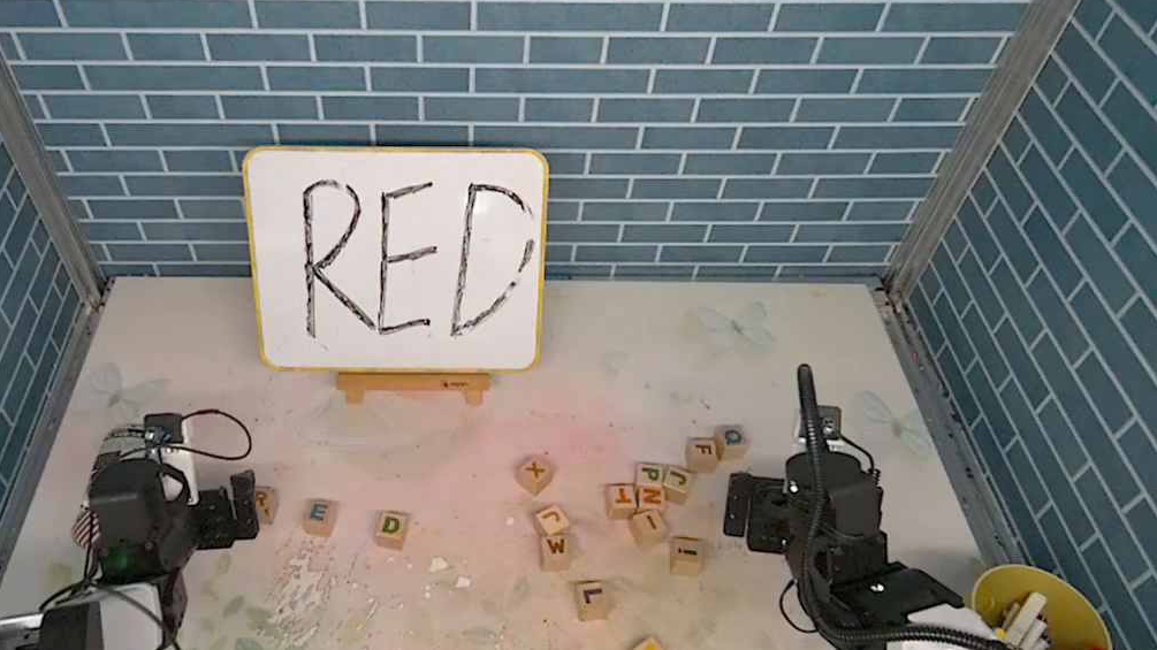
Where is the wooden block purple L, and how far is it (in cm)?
(593, 598), 90.1 cm
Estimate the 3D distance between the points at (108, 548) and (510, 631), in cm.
41.8
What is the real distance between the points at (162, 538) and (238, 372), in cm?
37.1
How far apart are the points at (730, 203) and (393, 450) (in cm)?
57.3
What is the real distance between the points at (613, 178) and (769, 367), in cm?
34.0
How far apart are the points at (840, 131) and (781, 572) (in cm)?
55.7
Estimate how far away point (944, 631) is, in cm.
58.1
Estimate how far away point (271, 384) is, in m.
1.112
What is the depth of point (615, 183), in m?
1.138
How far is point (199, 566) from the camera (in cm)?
94.9
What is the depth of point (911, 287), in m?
1.255
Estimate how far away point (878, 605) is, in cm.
61.6
